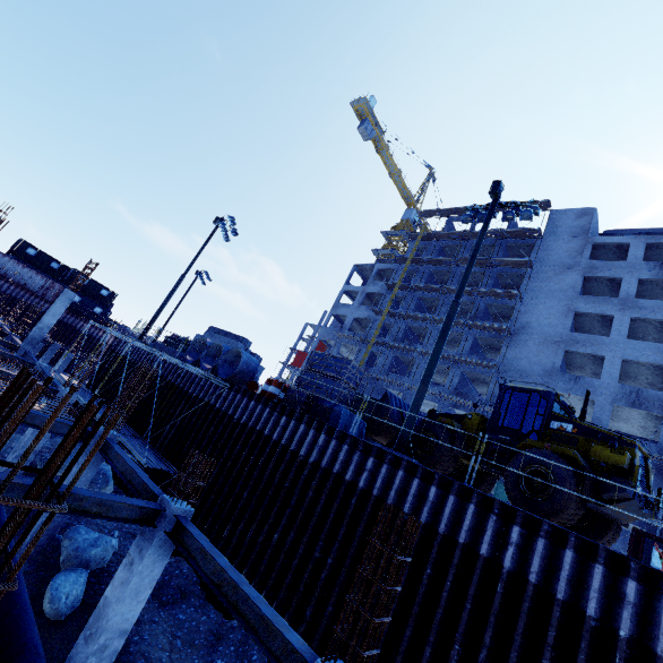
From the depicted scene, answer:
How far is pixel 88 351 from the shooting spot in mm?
45447

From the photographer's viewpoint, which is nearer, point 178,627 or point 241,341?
point 178,627

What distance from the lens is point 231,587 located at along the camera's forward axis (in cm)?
659

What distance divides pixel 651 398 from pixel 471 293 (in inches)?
686

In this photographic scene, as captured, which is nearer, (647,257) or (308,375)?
(308,375)

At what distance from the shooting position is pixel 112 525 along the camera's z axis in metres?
14.1

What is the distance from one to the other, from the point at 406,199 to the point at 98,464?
6952 centimetres

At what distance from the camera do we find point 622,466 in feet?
31.7

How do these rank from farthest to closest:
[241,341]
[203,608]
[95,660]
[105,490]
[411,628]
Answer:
[241,341] → [105,490] → [203,608] → [411,628] → [95,660]

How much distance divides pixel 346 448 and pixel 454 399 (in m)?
25.5

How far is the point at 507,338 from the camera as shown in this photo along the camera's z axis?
35286mm

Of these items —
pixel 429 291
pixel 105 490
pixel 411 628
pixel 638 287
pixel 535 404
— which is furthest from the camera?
pixel 429 291

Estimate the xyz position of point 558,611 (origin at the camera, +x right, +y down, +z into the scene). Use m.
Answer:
(4.42, 5.43, 7.24)

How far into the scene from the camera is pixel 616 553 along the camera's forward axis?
729 centimetres

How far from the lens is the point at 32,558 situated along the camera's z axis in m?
10.5

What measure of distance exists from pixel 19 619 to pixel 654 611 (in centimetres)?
1178

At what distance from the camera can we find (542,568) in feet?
25.3

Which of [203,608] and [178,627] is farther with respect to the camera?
[203,608]

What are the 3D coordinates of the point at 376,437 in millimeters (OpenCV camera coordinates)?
(1959, 4586, 15963)

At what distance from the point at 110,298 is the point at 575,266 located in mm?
56905

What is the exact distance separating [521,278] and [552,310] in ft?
21.2

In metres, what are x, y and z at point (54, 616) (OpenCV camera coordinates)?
(-6.75, 6.93, 9.09)

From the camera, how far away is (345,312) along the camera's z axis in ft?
161
